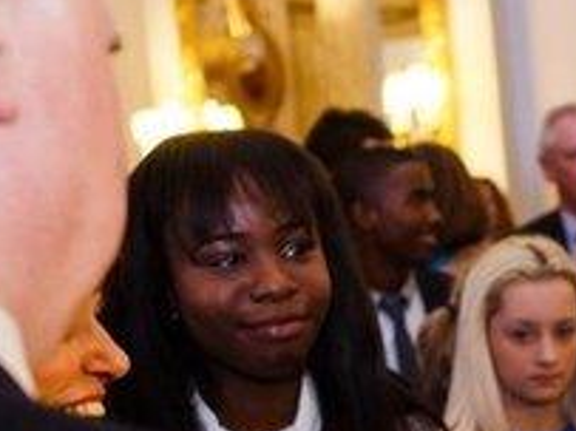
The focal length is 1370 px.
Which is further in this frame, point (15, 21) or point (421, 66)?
point (421, 66)

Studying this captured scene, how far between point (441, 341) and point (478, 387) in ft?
2.43

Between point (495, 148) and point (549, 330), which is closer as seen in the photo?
point (549, 330)

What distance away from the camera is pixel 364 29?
7711mm

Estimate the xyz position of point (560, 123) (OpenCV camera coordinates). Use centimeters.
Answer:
(105, -35, 523)

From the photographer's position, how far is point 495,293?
10.9 ft

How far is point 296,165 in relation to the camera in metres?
2.50

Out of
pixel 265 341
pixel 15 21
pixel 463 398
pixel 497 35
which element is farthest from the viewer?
pixel 497 35

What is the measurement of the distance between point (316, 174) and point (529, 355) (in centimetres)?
88

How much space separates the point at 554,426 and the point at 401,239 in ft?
4.79

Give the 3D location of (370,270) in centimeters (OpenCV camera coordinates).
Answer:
(27, 18, 456)

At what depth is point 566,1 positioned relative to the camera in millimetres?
7219

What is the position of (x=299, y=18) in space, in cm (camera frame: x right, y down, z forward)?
(7, -116, 804)

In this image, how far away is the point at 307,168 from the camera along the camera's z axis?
2.52 m

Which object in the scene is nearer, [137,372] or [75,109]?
[75,109]

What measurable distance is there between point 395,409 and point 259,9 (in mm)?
5769

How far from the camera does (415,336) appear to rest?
436cm

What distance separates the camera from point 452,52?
7386 mm

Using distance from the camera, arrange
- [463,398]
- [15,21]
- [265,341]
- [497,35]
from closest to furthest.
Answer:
[15,21] < [265,341] < [463,398] < [497,35]

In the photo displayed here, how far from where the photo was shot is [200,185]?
2.42 meters

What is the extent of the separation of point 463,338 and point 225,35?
17.0 feet

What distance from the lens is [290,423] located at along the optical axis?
8.07ft

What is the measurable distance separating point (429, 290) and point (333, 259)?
2.11 m
